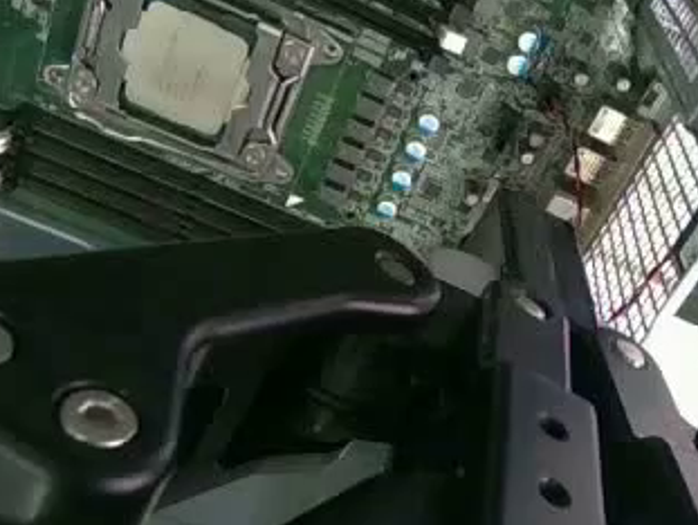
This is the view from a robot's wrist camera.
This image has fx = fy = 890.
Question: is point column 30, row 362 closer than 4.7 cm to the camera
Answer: no

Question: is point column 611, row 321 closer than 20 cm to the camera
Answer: no

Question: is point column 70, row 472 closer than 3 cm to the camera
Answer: no

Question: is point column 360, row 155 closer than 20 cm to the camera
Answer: no

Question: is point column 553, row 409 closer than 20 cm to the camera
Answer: yes

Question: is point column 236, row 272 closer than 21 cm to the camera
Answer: yes

